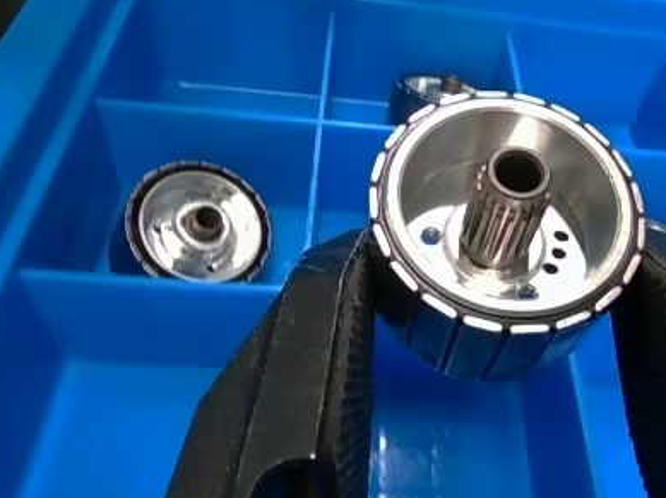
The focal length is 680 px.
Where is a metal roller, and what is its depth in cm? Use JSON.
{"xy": [509, 228], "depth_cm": 8.3}
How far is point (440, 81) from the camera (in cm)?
20.0
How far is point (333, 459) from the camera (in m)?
0.060
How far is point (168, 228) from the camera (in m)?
0.150
